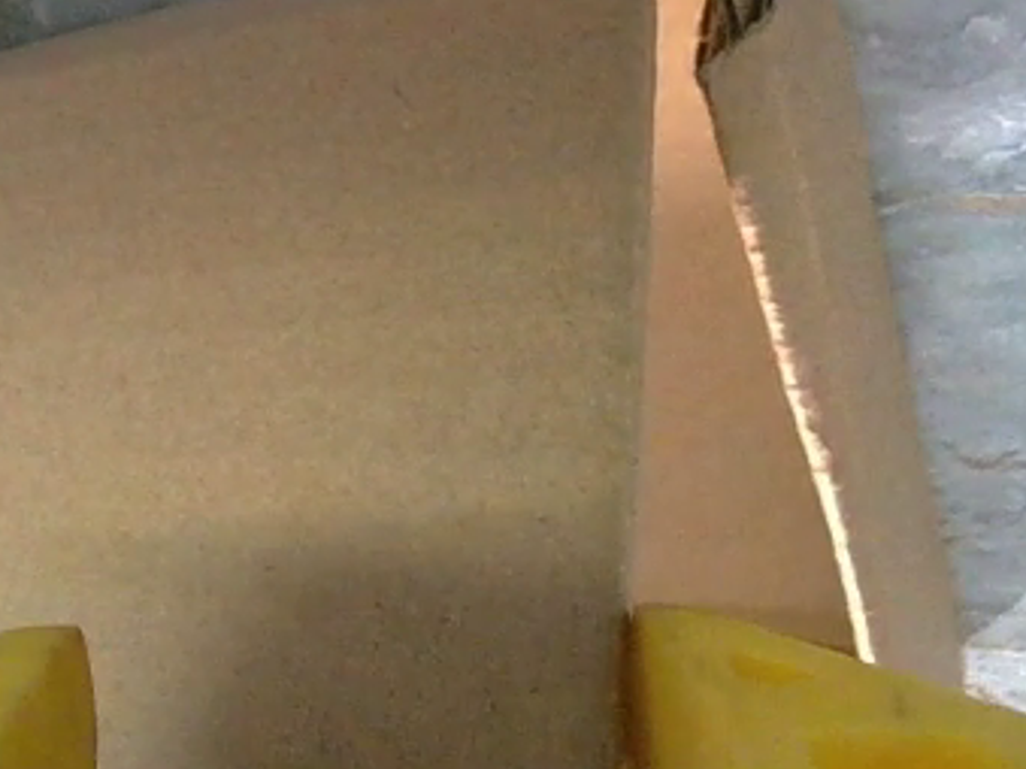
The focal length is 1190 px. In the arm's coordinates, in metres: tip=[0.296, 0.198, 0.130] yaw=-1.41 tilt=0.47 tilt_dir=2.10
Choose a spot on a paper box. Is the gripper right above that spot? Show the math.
Paper box: pixel (258, 334)
Where the gripper would land: (401, 582)
Gap right in the image ≈ -0.024 m
Gap up in the image ≈ 0.004 m
Image right, in the arm's axes = (cos(yaw), sin(yaw)) = (cos(-1.41), sin(-1.41)) = (0.160, -0.987)
Image up, in the arm's axes = (-sin(yaw), cos(yaw)) = (0.987, 0.160)
Move = gap right · image right + gap up · image up = -0.024 · (0.160, -0.987) + 0.004 · (0.987, 0.160) = (0.000, 0.024) m
Goal = tip + move = (0.296, 0.198) + (0.000, 0.024) = (0.296, 0.222) m
Distance to move = √(0.000² + 0.024²) = 0.024 m
Lined up (within 0.02 m)? 0.024 ≥ 0.02, so no
